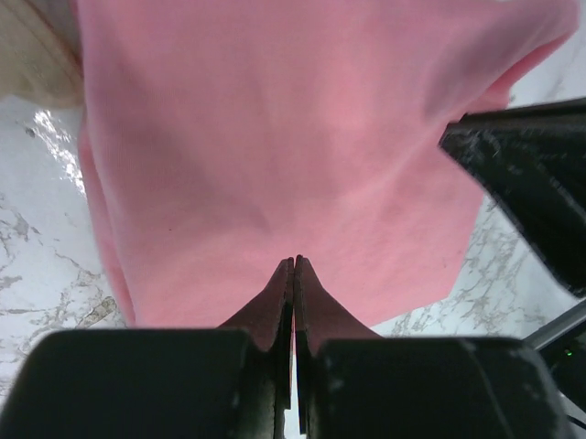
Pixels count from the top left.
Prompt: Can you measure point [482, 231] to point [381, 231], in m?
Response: ~0.137 m

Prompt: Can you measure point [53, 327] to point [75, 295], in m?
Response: ~0.022 m

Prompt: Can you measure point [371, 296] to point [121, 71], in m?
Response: ~0.175 m

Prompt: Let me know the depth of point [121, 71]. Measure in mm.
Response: ~120 mm

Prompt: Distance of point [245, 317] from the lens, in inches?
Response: ~3.4 in

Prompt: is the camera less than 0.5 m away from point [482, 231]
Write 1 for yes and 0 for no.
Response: 1

